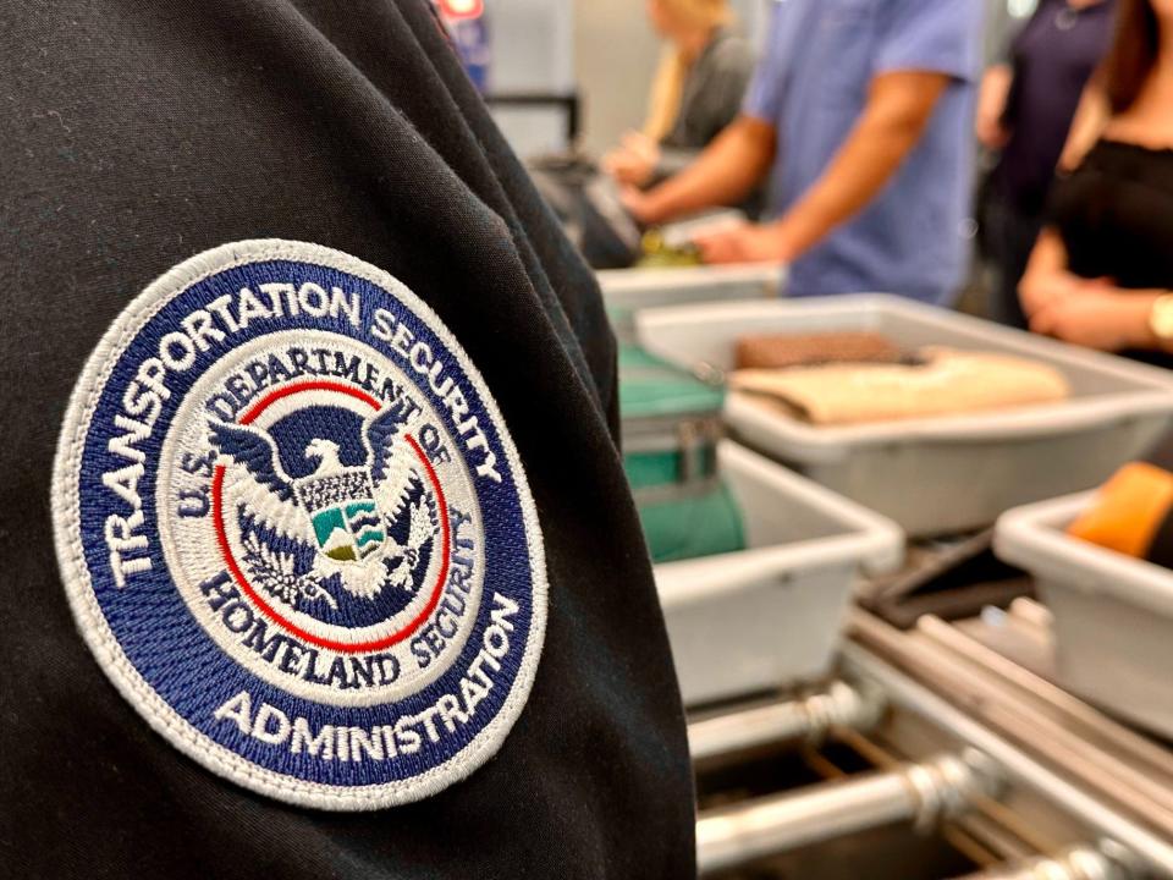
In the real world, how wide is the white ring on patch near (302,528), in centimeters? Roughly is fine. ~9 cm
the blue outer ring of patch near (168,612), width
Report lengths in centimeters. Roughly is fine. ~8 cm
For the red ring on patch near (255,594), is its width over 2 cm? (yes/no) Yes
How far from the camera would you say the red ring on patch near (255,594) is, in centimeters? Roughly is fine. ~25 cm
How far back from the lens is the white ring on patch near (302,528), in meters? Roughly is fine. ~0.25 m
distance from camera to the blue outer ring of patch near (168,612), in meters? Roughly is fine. ~0.24 m
